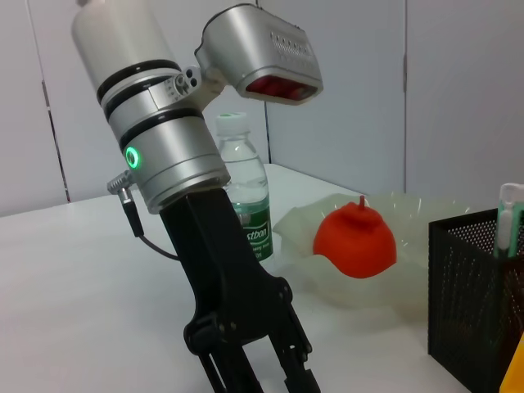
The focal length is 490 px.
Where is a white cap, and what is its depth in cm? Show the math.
Pixel: (232, 124)
Edges: (217, 126), (247, 122)
Apparent size = √((247 - 217)² + (126 - 122)²) = 30 px
Actual size ≈ 3.0 cm
Depth = focal length × actual size / apparent size = 490 × 3.0 / 30 = 49.0 cm
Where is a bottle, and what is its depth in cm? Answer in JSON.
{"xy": [248, 190], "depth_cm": 48.9}
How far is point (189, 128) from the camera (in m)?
0.297
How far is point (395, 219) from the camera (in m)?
0.586
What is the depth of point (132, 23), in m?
0.299
